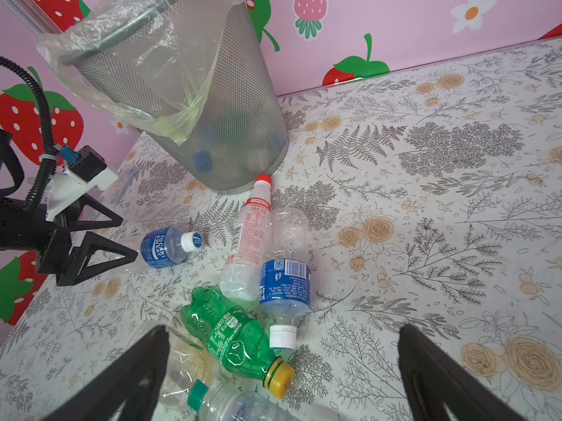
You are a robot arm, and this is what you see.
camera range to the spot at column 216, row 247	422 millimeters
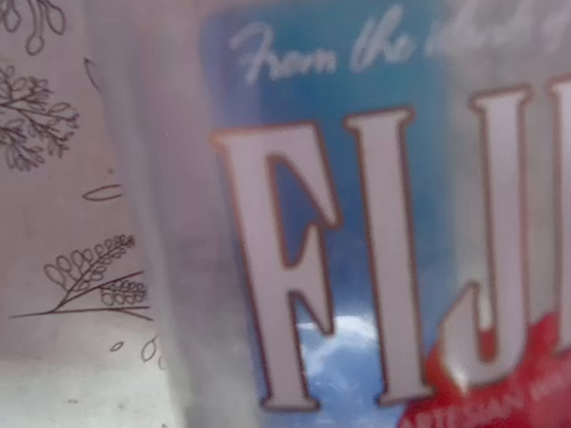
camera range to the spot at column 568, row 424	64 millimeters
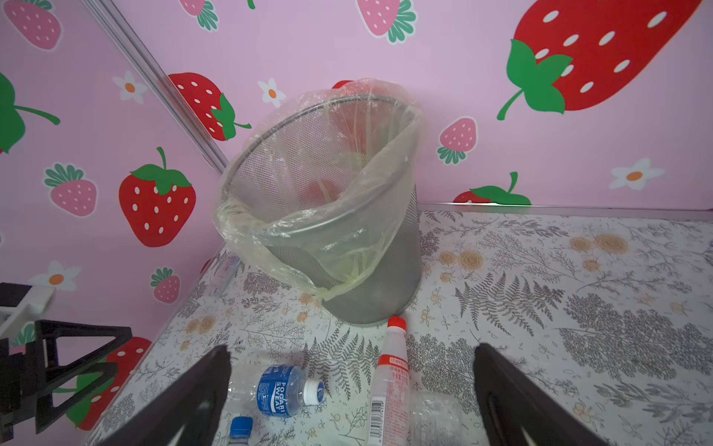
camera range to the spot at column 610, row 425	288 millimeters
